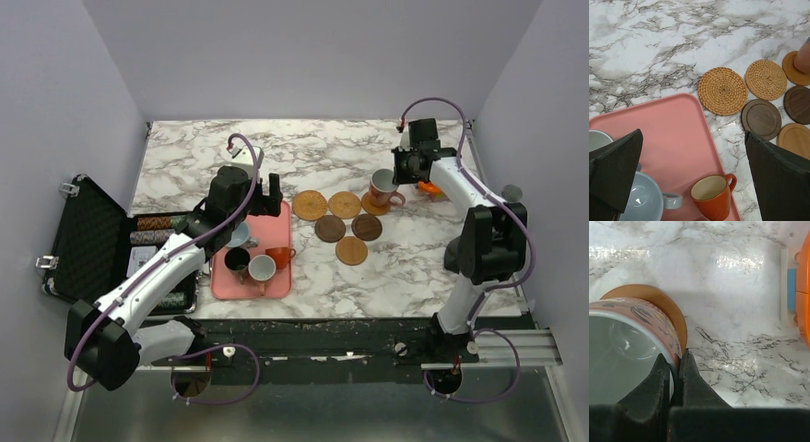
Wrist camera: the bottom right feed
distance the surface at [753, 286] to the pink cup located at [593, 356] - 142 mm
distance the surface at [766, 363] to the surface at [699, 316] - 78 mm
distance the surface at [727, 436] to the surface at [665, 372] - 81 mm
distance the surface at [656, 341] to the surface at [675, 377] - 22 mm
